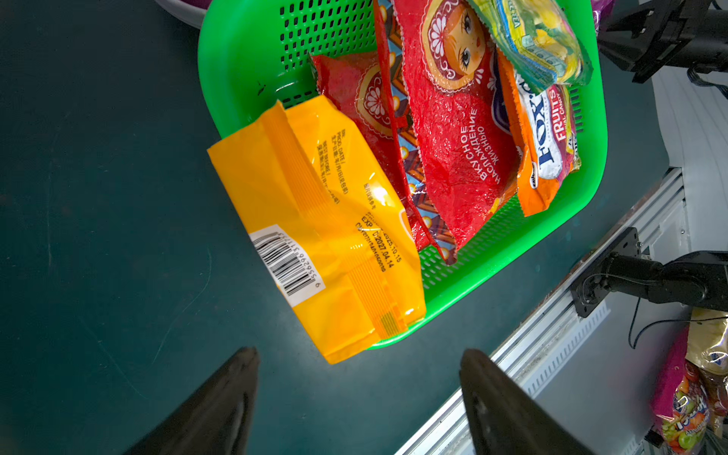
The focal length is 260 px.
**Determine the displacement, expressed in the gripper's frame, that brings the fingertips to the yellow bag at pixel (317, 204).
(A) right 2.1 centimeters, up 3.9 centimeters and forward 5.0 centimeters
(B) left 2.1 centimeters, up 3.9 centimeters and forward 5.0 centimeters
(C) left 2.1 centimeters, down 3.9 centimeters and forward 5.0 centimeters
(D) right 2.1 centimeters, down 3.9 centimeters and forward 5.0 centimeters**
B

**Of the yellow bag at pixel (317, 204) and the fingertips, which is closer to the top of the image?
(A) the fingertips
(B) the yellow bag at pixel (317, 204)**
B

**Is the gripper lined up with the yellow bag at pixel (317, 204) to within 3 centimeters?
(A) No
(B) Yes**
A

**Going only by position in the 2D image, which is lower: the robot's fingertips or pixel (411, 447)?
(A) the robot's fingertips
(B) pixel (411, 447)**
B

